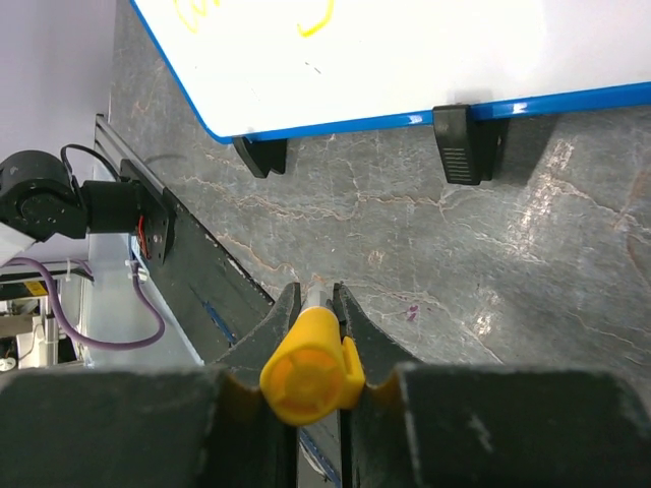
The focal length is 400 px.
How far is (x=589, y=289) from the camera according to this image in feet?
0.46

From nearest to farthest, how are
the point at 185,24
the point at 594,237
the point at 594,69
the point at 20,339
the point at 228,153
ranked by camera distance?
the point at 594,69
the point at 594,237
the point at 185,24
the point at 228,153
the point at 20,339

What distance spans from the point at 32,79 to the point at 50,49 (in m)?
0.06

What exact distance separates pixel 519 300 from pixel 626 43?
94 millimetres

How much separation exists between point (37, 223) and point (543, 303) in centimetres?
44.6

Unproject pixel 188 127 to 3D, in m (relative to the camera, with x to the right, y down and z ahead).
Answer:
(-0.134, -0.116, 0.392)

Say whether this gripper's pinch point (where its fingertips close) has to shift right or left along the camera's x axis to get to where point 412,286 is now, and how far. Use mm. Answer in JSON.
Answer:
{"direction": "right", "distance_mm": 46}

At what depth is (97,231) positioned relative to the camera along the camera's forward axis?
446mm

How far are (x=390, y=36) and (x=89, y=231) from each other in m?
0.42

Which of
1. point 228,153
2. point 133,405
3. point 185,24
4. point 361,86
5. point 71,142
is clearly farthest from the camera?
point 71,142

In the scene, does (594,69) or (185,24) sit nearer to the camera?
(594,69)

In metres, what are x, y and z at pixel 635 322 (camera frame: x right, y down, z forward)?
(0.103, 0.026, 0.130)

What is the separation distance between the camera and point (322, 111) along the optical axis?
193 millimetres

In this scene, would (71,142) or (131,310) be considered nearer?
(131,310)

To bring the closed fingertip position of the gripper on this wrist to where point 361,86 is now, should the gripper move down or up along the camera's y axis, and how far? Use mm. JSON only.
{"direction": "up", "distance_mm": 85}

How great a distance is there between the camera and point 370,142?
213mm

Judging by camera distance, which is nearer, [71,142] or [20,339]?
[71,142]

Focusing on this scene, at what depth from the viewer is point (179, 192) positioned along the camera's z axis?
418 millimetres

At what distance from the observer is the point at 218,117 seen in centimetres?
27.0

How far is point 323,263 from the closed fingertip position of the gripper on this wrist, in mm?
97

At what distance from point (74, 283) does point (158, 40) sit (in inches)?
30.92

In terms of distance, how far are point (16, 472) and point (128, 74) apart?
2.022ft

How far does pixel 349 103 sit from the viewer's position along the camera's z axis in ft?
0.58

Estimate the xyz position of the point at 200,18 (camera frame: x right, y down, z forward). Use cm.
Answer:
(-6.7, -12.3, 21.4)

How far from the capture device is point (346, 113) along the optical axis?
18.2 centimetres

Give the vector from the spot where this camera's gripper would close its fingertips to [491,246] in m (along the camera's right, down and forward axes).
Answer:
(0.072, -0.017, 0.016)

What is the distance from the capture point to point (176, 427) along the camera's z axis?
1.24 inches
